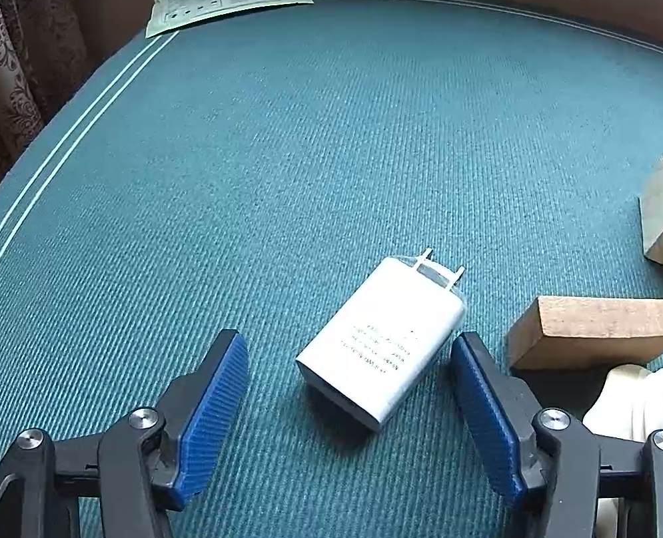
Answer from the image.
Give me the range from the camera to the spot at (410, 35). Use a full sentence. Along the camera's viewing axis, the spot at (410, 35) is 10.0 inches out.
Which one is more in the foreground, the spot at (187, 438) or the spot at (6, 269)? Use a full sentence. Of the spot at (187, 438) and the spot at (6, 269), the shallower in depth is the spot at (187, 438).
Okay, the spot at (138, 210) versus the spot at (463, 269): which one's closer to the camera? Use a full sentence. Looking at the spot at (138, 210) and the spot at (463, 269), the camera sits closer to the spot at (463, 269).
Where along the depth axis is the spot at (265, 333), counting from the camera? Use a full sentence. The picture puts the spot at (265, 333) at a depth of 5.3 inches.
camera to the spot at (266, 312) distance pls
Use a full sentence. The distance from the camera to the spot at (266, 312) is 5.5 inches.
What's the straight distance from the spot at (6, 269) over to the spot at (463, 269)? Use a full sentence. The estimated distance from the spot at (463, 269) to the spot at (6, 269) is 8.0 inches.
